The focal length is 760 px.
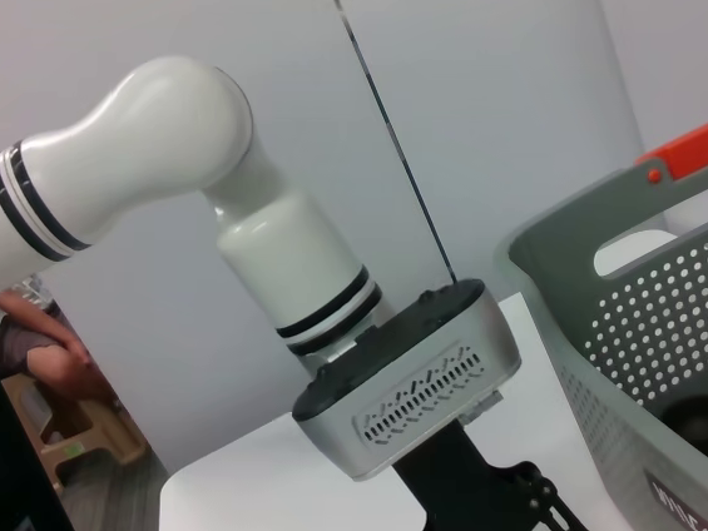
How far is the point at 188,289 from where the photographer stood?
793 millimetres

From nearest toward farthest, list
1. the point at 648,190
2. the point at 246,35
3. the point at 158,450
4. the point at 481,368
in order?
the point at 481,368 → the point at 648,190 → the point at 246,35 → the point at 158,450

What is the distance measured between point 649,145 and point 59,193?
617 millimetres

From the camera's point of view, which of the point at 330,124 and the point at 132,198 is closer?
the point at 132,198

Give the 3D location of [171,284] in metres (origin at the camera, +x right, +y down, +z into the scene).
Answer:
(-0.189, 0.020, 0.788)

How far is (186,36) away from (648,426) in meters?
0.554

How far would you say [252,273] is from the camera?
382 mm

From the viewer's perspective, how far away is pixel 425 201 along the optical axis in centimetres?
80.1

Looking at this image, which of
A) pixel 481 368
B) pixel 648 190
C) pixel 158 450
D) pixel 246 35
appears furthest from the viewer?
pixel 158 450

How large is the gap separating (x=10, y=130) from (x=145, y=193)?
16.54 inches

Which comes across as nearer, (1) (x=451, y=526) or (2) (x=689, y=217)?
(1) (x=451, y=526)

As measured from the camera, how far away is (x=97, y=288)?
0.780 m

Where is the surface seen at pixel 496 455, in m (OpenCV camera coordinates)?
(0.111, 0.147, 0.588)

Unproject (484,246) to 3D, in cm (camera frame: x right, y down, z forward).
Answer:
(14.2, -2.1, 82.9)

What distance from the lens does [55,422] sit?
2.502 meters

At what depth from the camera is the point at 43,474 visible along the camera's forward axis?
895mm

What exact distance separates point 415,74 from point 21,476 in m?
0.615

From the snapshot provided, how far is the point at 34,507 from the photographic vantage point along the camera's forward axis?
2.853 ft

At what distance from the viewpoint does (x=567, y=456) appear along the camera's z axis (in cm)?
55.4

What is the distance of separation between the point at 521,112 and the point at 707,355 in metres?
0.343

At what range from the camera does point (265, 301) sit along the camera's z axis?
1.269 ft

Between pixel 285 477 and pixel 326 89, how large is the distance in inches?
14.62

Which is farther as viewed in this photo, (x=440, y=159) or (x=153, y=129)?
(x=440, y=159)
